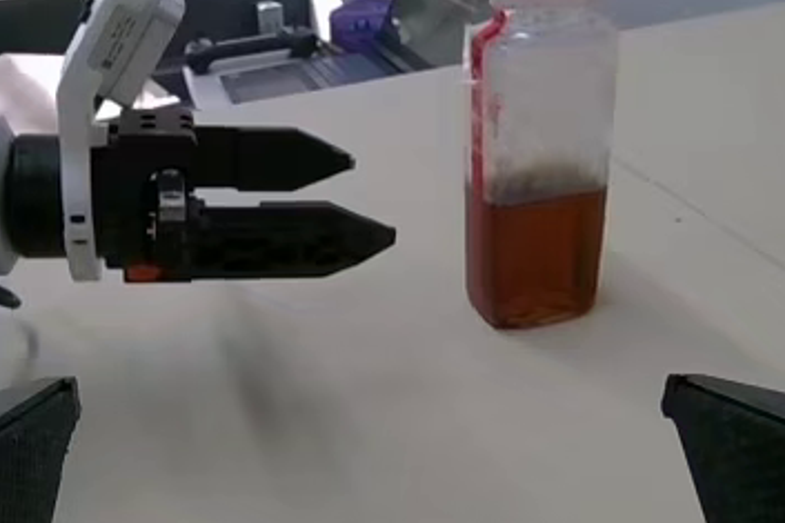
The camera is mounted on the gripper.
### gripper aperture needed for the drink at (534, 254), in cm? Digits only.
5.8

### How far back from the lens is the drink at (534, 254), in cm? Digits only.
37.5

